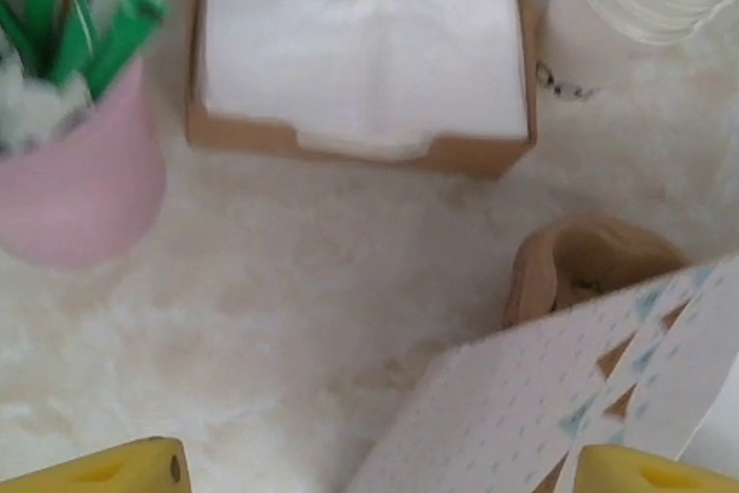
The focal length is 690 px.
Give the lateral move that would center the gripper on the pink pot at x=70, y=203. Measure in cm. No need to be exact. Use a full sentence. With respect to the gripper tips, the lateral displacement of the pink pot at x=70, y=203 is 14 centimetres left.
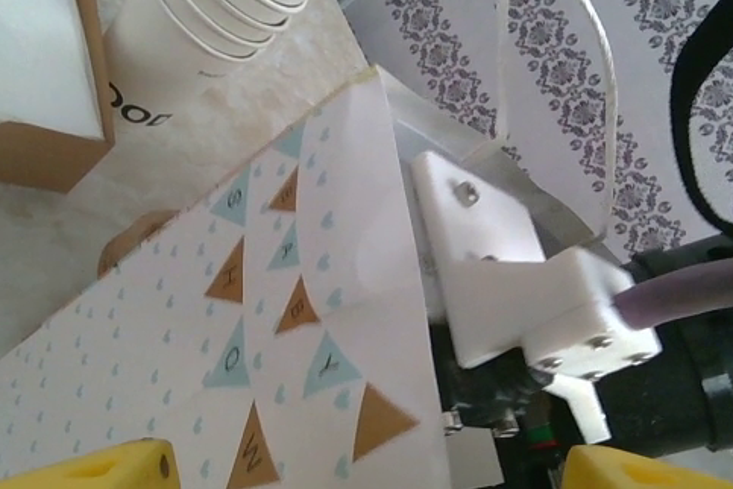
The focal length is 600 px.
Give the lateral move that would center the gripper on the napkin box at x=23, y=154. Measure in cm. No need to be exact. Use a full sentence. With respect to the gripper tips, the lateral displacement of the napkin box at x=23, y=154 is 19 centimetres left.
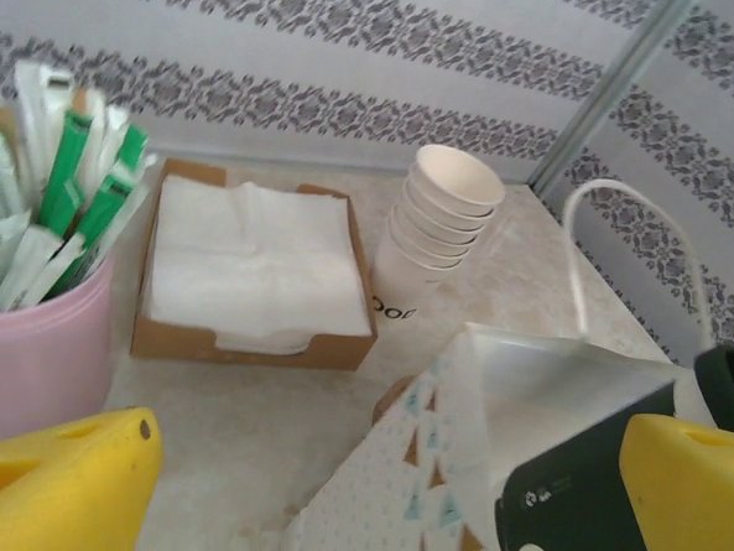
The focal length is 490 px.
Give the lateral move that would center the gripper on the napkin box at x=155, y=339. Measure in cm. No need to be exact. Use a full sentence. With respect to the gripper tips, the lateral displacement of the napkin box at x=155, y=339 is 19 centimetres left.
